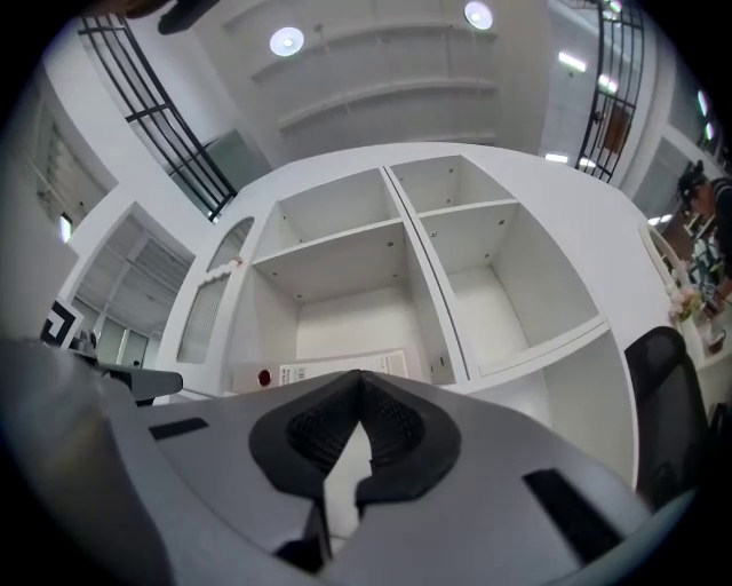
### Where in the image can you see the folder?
[336, 365]

